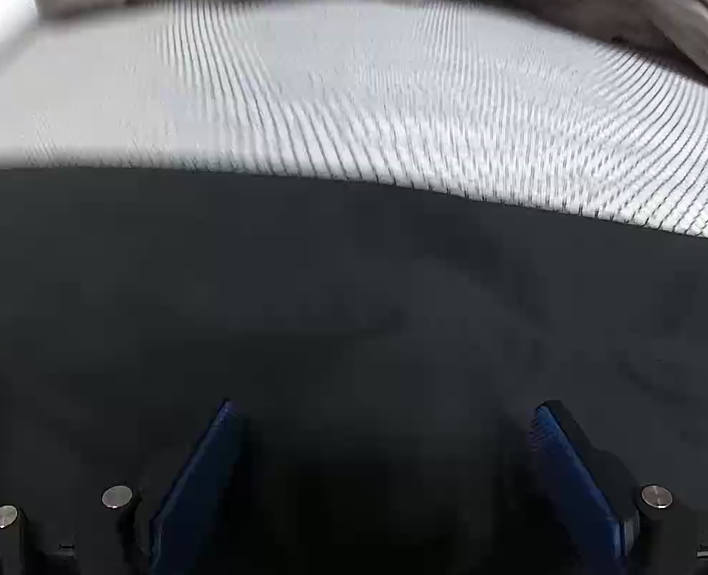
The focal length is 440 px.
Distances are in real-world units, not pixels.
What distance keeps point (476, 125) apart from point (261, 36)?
0.826ft

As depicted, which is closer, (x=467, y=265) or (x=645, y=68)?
(x=467, y=265)

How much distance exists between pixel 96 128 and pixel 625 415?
384mm

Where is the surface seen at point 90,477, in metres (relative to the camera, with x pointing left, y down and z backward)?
(0.085, 0.060, -0.111)

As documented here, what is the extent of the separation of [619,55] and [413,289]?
46.9 centimetres

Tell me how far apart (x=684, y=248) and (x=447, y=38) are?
329 mm

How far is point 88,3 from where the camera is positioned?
0.469m

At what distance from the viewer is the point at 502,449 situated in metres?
0.114

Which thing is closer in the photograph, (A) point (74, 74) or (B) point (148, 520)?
(B) point (148, 520)

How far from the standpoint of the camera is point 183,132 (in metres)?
0.281

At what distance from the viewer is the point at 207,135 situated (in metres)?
0.276

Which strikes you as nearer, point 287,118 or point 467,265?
point 467,265

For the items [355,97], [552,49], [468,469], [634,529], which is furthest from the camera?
[552,49]

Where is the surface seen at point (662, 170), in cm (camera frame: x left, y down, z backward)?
(-22.6, -8.7, -25.5)

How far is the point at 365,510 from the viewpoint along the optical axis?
0.107m

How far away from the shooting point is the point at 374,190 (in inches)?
7.21

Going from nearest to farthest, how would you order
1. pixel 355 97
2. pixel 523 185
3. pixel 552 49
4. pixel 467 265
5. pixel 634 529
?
pixel 634 529 < pixel 467 265 < pixel 523 185 < pixel 355 97 < pixel 552 49

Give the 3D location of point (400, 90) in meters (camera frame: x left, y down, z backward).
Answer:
(-0.034, -0.150, -0.308)

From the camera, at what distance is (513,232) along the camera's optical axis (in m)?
0.162

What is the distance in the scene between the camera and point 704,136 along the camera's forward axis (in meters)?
0.293

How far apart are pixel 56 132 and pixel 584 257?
1.288 feet

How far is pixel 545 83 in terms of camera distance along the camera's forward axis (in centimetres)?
32.6

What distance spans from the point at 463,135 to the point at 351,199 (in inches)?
5.18
